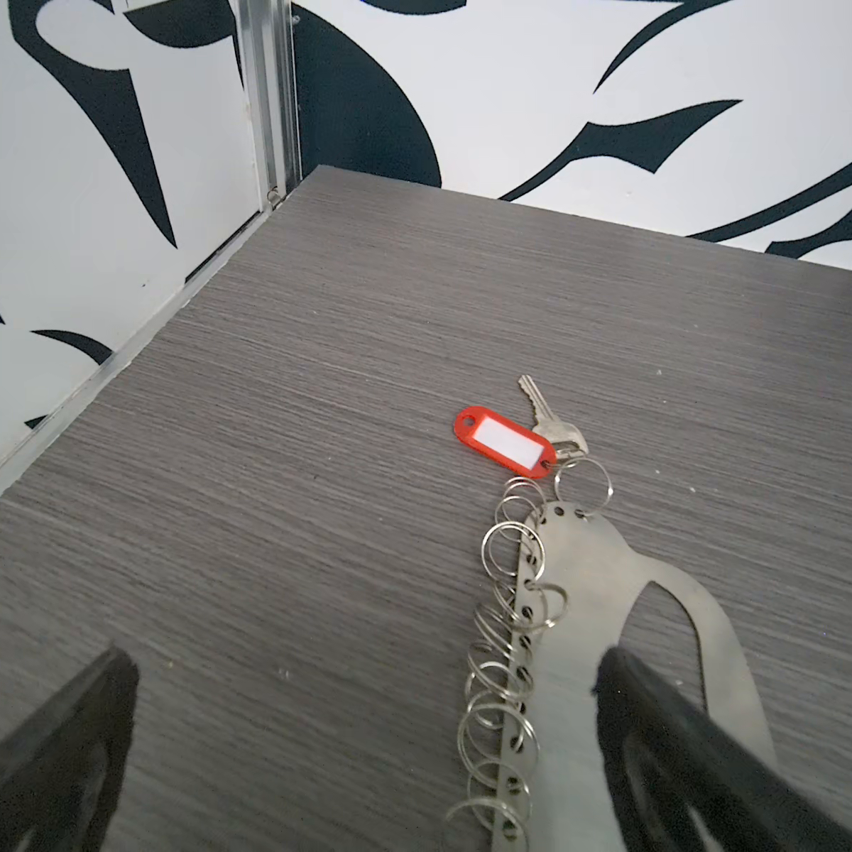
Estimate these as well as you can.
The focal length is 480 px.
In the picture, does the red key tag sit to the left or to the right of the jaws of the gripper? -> Right
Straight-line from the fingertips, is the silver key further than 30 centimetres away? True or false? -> False
